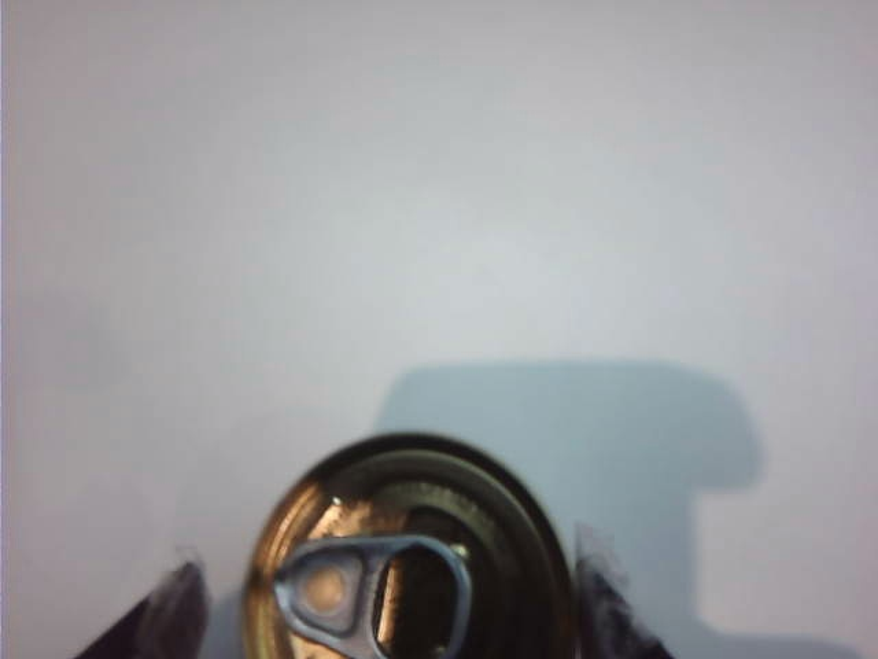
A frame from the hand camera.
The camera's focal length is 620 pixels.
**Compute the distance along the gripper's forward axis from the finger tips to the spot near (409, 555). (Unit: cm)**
roughly 0.6 centimeters

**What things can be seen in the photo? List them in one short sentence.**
A gold-coloured can with a silver pull tab, two dark gripper fingertips and a plain white surface with shadows on it are in view.

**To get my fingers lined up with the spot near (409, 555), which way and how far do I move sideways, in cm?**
right: 0.3 centimeters

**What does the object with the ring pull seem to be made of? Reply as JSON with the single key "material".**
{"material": "metal"}

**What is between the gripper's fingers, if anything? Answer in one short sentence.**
A round, gold-coloured can with a pull tab is between the gripper's fingers.

